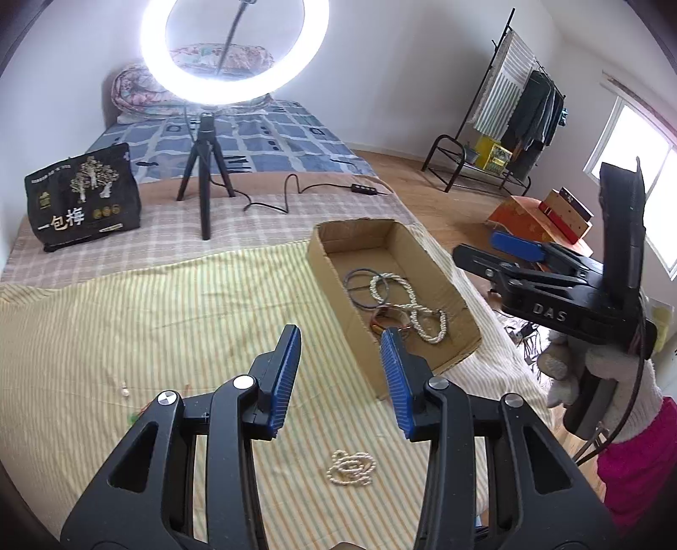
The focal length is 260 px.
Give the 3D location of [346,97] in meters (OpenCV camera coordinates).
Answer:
(0.050, -1.149, 1.503)

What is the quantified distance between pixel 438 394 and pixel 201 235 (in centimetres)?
42.4

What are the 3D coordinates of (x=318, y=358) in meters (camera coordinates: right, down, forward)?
(-0.025, 0.112, 0.303)

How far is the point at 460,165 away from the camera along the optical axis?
5.366ft

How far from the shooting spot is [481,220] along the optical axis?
165.0 cm

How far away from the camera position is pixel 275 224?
46.0 cm

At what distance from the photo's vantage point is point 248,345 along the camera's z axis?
28.9cm

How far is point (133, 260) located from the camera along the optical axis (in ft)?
1.009

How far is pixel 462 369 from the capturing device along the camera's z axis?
34.4cm

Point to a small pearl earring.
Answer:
(124, 389)

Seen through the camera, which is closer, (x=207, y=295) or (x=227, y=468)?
(x=227, y=468)

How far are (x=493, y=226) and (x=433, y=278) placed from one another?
148.7cm

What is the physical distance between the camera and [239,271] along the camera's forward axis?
14.08 inches

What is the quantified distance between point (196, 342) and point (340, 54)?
1735 mm

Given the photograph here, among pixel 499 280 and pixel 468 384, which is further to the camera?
pixel 468 384

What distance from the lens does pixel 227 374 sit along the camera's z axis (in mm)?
255

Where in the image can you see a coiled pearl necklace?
(350, 466)

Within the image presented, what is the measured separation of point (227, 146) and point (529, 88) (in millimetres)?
2332

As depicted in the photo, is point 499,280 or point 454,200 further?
point 454,200
